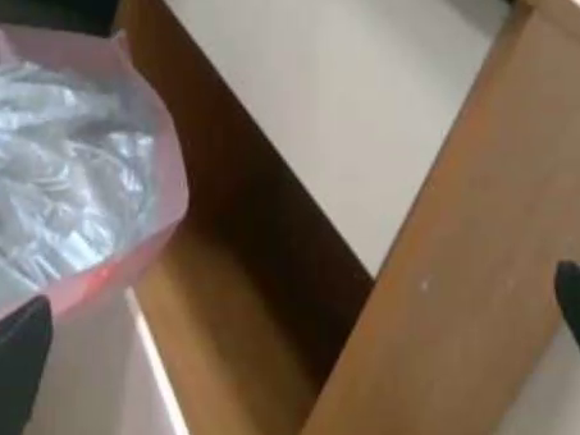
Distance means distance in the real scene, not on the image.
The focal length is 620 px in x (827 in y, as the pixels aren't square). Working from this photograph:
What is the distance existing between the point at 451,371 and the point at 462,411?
0.285 ft

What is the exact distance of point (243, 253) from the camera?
2.578 feet

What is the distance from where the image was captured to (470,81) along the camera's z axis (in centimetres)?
36.1

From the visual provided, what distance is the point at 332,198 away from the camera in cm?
43.0

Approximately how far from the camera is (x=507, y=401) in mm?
666

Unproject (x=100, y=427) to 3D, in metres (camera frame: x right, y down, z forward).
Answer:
(-0.087, 0.072, 0.278)

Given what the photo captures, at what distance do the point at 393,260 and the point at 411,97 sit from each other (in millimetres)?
77

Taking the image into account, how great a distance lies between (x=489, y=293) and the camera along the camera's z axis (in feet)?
1.61

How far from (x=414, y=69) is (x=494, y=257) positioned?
0.14 m

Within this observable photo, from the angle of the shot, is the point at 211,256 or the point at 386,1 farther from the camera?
the point at 211,256

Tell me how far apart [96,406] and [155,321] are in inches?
13.47

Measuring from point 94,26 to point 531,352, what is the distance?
0.53 meters

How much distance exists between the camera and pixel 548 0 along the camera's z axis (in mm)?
336

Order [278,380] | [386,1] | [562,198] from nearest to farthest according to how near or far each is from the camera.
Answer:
[386,1]
[562,198]
[278,380]

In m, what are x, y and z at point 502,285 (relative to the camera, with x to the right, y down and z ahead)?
(0.167, 0.040, 0.499)

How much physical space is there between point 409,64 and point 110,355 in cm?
22.4

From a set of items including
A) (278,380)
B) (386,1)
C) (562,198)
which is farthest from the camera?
(278,380)

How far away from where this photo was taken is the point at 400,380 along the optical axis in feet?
1.55

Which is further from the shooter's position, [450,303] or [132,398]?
[450,303]

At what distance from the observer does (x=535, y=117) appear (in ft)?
1.30

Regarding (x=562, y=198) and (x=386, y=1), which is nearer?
(x=386, y=1)

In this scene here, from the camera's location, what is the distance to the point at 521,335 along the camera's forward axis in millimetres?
588

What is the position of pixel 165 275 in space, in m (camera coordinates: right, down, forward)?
(-0.138, 0.048, 0.678)
